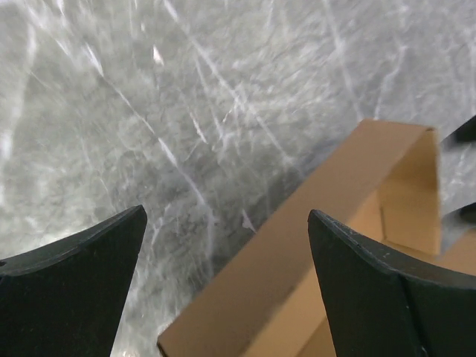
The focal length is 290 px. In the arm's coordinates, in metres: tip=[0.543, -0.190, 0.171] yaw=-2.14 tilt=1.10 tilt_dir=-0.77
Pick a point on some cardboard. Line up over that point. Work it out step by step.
Cardboard: at (262, 309)
Where the gripper would land: (178, 223)
Offset right in the picture ≈ 0.035 m
Offset up in the picture ≈ -0.055 m
Picture right, in the arm's axes = (cos(yaw), sin(yaw)) = (cos(-2.14), sin(-2.14)) = (-0.539, -0.842)
Picture up, in the arm's axes = (-sin(yaw), cos(yaw)) = (0.842, -0.539)
Move = offset right × picture right + offset up × picture up = 0.035 × (-0.539, -0.842) + (-0.055) × (0.842, -0.539) = (-0.065, 0.000) m
Goal = tip + move = (0.543, -0.190) + (-0.065, 0.000) = (0.478, -0.190) m
Distance to move = √((-0.065)² + 0.000²) = 0.065 m
Lined up before the move (within 0.02 m)? 0.065 ≥ 0.02, so no
